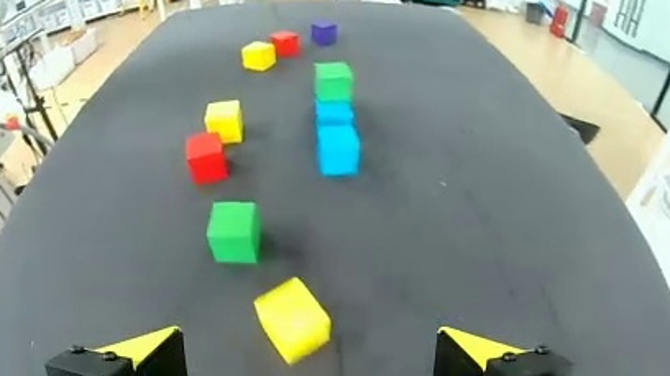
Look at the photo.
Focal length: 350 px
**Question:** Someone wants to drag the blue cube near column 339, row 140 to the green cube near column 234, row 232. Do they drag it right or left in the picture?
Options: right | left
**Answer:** left

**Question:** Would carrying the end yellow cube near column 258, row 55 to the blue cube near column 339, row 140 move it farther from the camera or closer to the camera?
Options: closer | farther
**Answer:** closer

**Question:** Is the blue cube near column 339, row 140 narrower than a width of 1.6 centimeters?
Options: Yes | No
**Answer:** No

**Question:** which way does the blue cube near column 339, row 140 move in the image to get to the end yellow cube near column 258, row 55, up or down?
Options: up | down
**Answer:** up

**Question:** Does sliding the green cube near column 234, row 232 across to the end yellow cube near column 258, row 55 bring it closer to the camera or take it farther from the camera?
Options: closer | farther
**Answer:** farther

